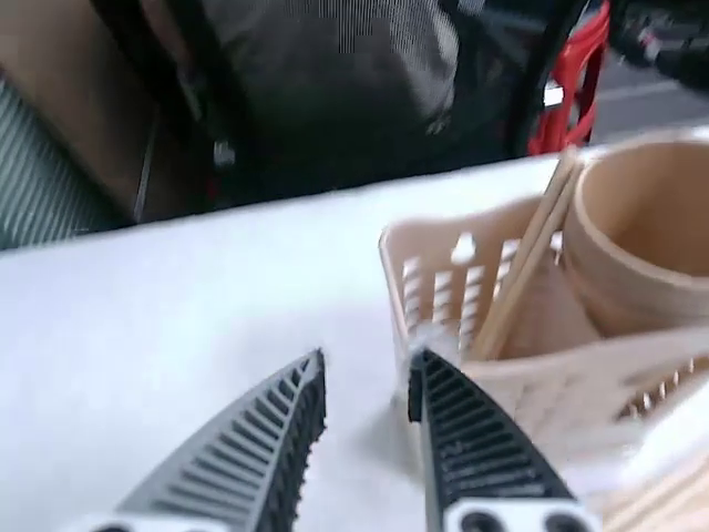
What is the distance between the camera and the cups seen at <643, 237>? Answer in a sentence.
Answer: The cups seen at <643, 237> sit about 22 cm away.
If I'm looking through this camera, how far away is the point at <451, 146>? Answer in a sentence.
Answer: It's roughly 68 cm from the lens.
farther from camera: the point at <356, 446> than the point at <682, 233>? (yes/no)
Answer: yes
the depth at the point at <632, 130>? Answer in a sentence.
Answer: Its depth is about 114 cm.
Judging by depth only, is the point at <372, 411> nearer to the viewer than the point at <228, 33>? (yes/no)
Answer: yes
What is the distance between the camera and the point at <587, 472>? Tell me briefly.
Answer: Roughly 27 cm from the viewpoint.
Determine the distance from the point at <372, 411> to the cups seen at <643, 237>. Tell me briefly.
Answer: Roughly 18 cm.
